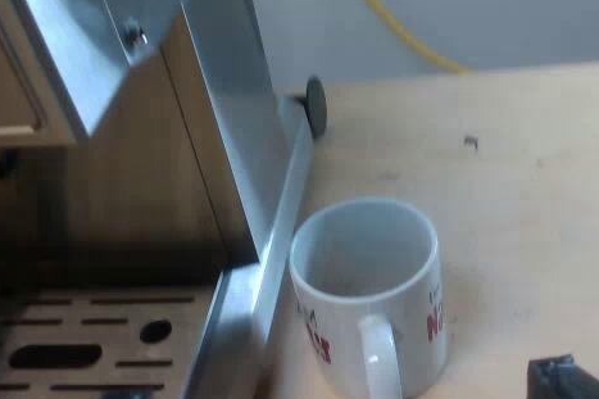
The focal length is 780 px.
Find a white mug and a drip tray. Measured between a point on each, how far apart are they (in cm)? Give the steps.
White mug: at (367, 280), depth ≈ 47.3 cm
Drip tray: at (116, 341), depth ≈ 45.1 cm
Difference in the image plane ≈ 15.0 cm
Depth difference = 47.3 - 45.1 = 2.2 cm
Distance = √(difference in the image plane² + depth difference²) = √(15.0² + 2.2²) = 15.2 cm
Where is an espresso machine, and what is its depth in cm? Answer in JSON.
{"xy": [96, 10], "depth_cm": 30.6}
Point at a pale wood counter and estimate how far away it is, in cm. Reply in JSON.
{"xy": [571, 203], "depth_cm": 55.9}
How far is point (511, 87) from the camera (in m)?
0.676
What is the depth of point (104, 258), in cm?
49.9
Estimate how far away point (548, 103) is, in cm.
65.0
